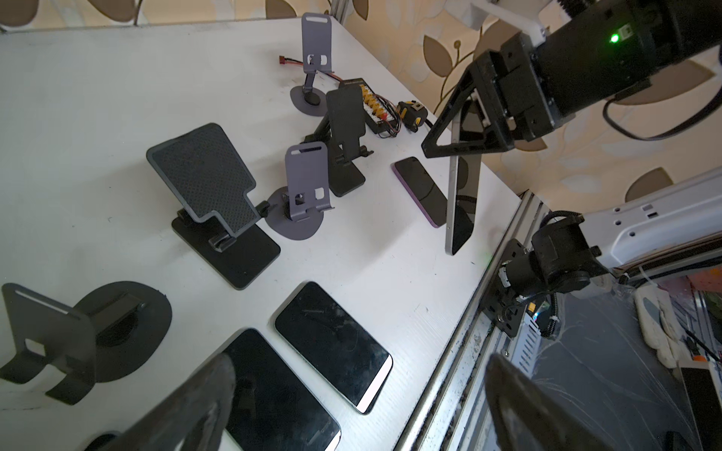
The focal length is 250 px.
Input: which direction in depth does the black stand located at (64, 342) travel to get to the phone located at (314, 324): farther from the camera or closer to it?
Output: Farther
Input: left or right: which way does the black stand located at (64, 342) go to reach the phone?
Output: Right
